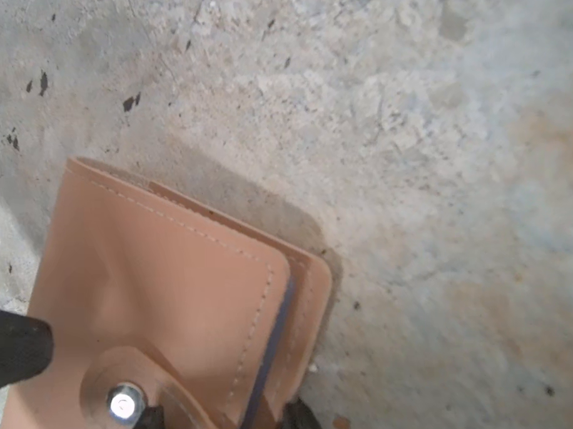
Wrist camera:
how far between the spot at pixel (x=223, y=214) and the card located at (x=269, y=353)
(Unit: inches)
1.3 inches
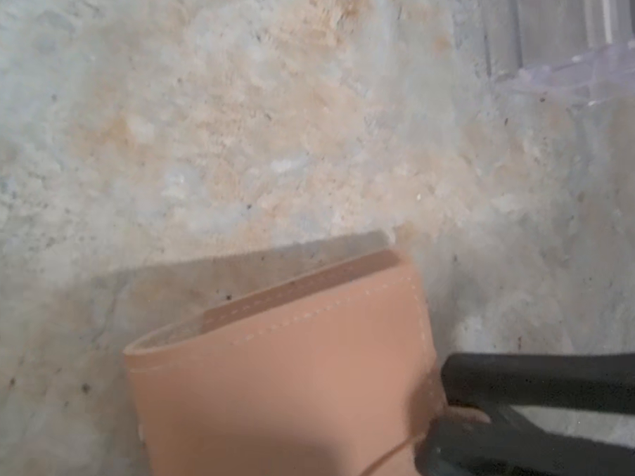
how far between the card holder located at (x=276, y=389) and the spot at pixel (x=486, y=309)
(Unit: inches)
3.4 inches
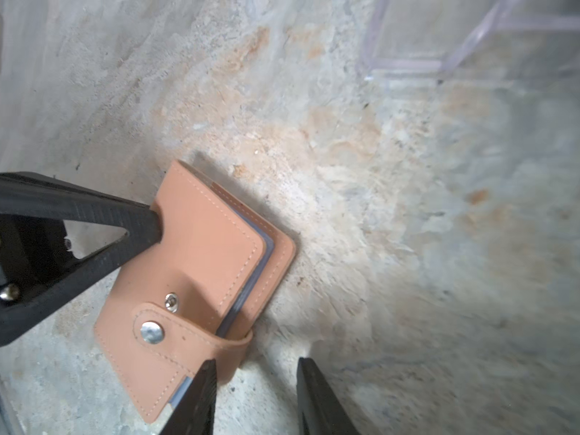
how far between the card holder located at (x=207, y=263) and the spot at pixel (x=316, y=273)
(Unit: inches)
1.8 inches
